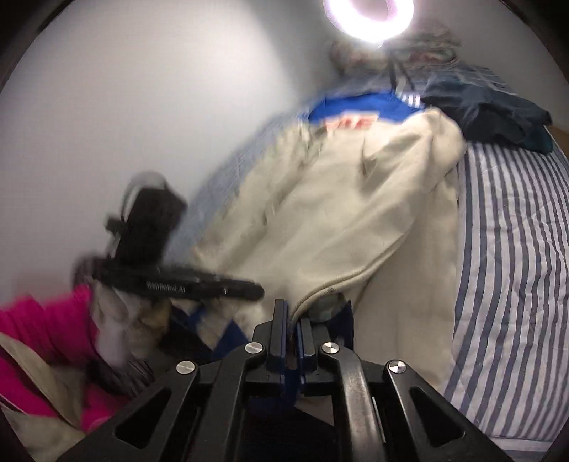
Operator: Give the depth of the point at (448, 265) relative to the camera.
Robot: Roughly 17.3 cm from the viewpoint.
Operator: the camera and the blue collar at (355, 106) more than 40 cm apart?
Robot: Yes
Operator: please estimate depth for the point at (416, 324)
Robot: Looks like 16.8 cm.
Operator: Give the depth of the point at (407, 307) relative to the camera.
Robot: Approximately 18.1 cm.
